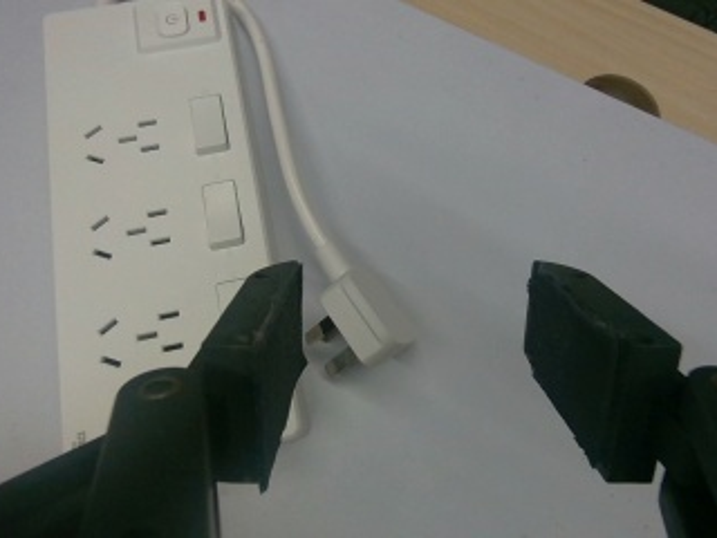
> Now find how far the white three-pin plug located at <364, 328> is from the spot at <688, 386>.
The distance is about 122 mm.
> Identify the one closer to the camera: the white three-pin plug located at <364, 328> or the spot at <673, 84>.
That would be the white three-pin plug located at <364, 328>.
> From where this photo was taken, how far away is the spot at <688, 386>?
Approximately 66 mm.
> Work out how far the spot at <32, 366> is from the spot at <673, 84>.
roughly 354 mm
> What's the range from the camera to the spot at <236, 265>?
The spot at <236, 265> sits about 196 mm away.
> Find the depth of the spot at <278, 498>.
Maybe 194 mm.
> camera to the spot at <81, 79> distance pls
Approximately 223 mm.
